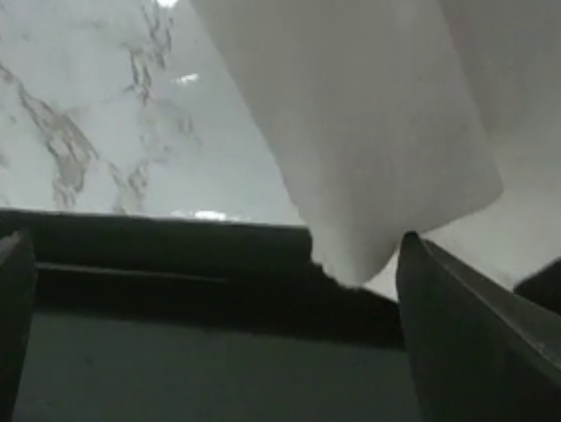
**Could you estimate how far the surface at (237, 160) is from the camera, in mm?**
Approximately 180 millimeters.

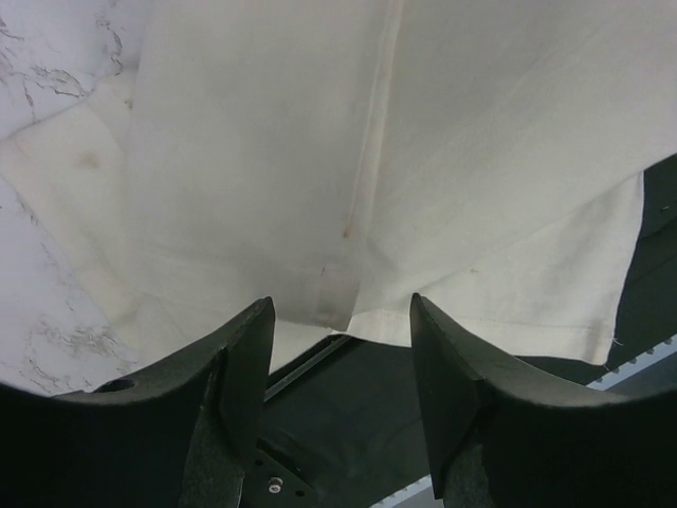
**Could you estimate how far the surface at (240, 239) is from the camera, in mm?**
Approximately 193 millimeters.

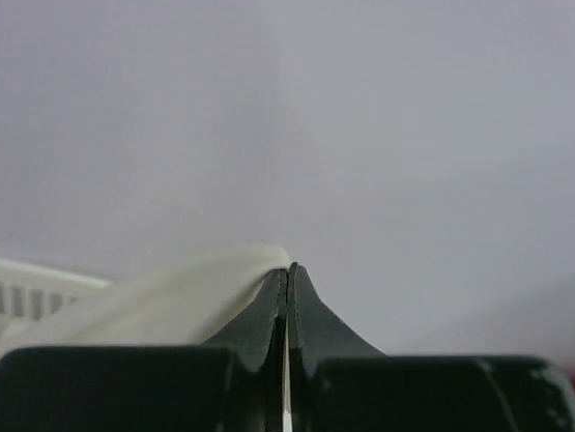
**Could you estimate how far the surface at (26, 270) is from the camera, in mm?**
Approximately 473 millimeters.

